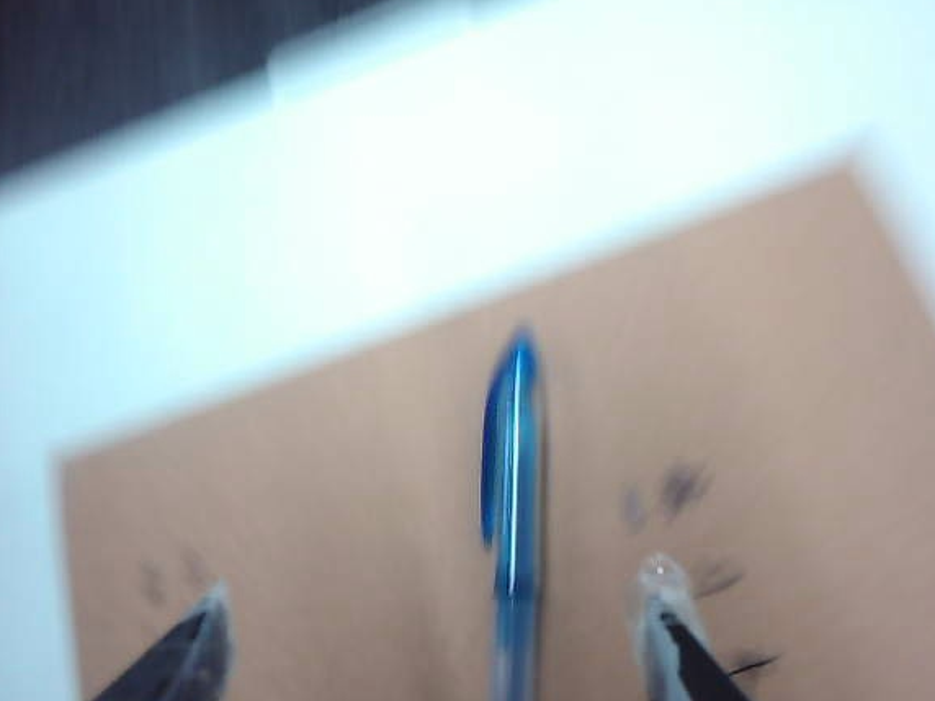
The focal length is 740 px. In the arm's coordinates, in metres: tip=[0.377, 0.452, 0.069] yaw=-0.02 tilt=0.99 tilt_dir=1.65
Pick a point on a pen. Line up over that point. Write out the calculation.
Pen: at (510, 448)
Where the gripper would land: (515, 643)
Gap right in the picture ≈ 0.000 m
Gap up in the picture ≈ 0.048 m
Picture right, in the arm's axes = (cos(yaw), sin(yaw)) = (cos(-0.02), sin(-0.02)) = (1.000, -0.020)
Picture up, in the arm's axes = (-sin(yaw), cos(yaw)) = (0.020, 1.000)
Move = gap right · picture right + gap up · picture up = 0.000 · (1.000, -0.020) + 0.048 · (0.020, 1.000) = (0.001, 0.048) m
Goal = tip + move = (0.377, 0.452) + (0.001, 0.048) = (0.378, 0.500) m
Length of the move = √(0.001² + 0.048²) = 0.048 m
Lined up to begin with (within 0.02 m)? 0.048 ≥ 0.02, so no
